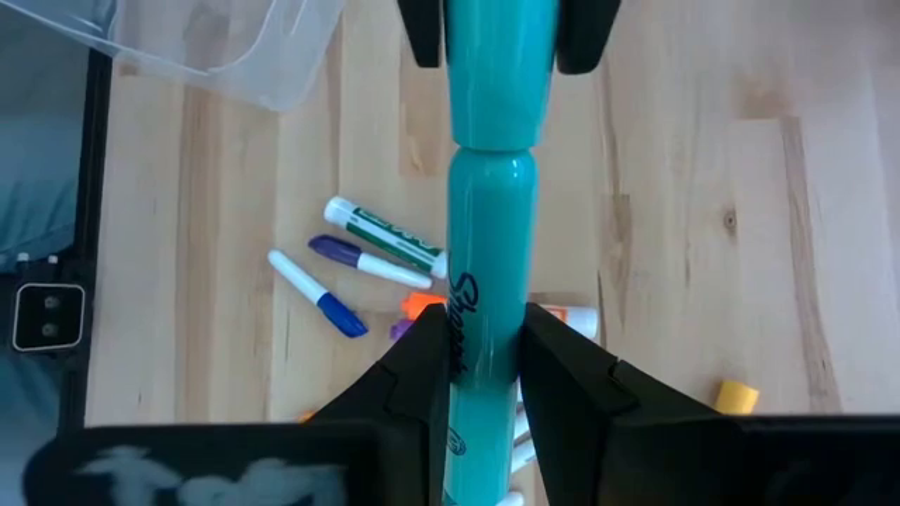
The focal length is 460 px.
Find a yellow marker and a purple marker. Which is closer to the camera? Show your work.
Yellow marker: at (738, 398), depth: about 26.3 cm
Purple marker: at (329, 246), depth: about 30.8 cm
Depths: 26.3 < 30.8
Closer: yellow marker
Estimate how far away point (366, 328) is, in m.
0.304
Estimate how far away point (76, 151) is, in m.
0.350
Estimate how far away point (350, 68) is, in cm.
33.1
